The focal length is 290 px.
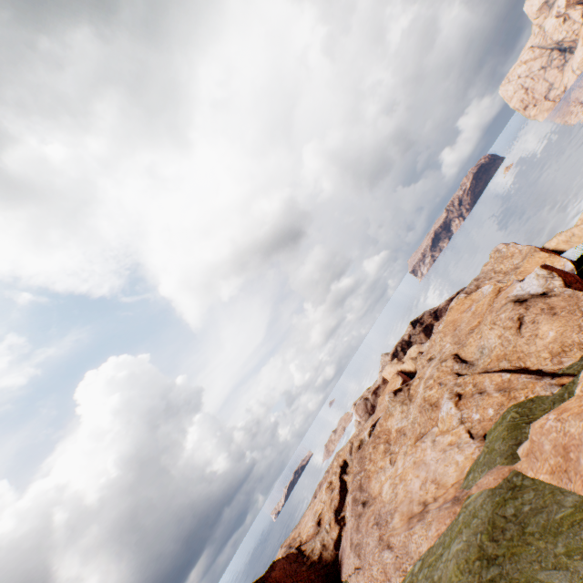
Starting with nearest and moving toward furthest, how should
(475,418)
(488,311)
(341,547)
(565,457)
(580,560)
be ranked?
1. (580,560)
2. (565,457)
3. (475,418)
4. (488,311)
5. (341,547)

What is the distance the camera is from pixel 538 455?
14336 millimetres

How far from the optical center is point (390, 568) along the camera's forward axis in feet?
67.6

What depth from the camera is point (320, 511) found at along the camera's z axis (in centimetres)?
5744

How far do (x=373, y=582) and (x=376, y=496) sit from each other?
13295 mm

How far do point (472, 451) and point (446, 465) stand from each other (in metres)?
2.85

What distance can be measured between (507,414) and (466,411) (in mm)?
4691

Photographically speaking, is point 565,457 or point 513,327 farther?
point 513,327

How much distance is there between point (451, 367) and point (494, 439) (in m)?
13.1

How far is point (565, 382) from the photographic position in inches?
772

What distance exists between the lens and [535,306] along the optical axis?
84.3 ft

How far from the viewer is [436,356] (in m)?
44.7

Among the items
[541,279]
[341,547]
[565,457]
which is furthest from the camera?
[341,547]

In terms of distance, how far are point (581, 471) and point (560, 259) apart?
44544 millimetres

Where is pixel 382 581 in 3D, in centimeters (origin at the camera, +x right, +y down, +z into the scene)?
(658, 2107, 2117)

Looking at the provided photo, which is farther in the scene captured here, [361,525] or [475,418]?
[361,525]

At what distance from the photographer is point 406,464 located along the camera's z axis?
3017 centimetres

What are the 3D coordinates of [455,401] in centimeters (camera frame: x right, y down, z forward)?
(1548, 1039, 2759)

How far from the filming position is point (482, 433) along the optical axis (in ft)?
77.3

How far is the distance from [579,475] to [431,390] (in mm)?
22364

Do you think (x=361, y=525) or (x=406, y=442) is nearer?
(x=361, y=525)

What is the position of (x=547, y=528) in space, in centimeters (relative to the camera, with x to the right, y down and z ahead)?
(996, 925, 1137)

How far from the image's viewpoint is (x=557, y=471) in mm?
12906
